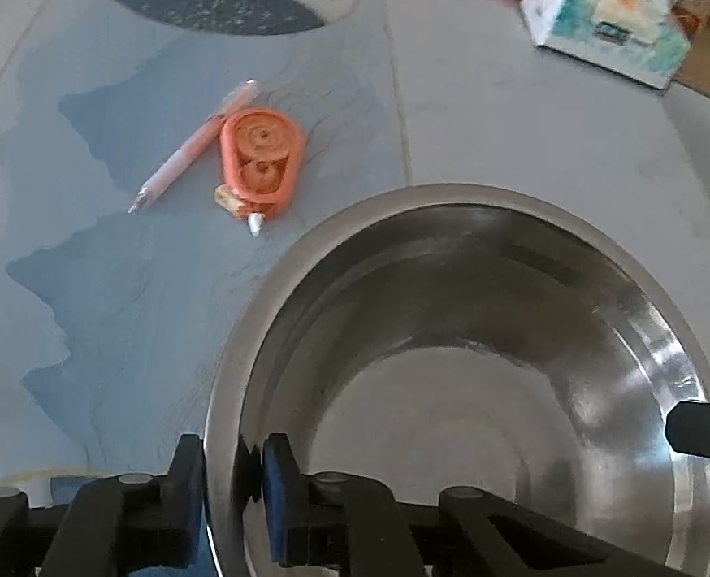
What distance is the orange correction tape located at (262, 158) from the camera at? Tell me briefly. Approximately 0.36m.
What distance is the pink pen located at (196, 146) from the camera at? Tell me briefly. Approximately 0.36m.
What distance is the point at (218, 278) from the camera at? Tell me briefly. Approximately 0.32m.
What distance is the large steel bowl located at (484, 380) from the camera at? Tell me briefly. Approximately 0.22m.
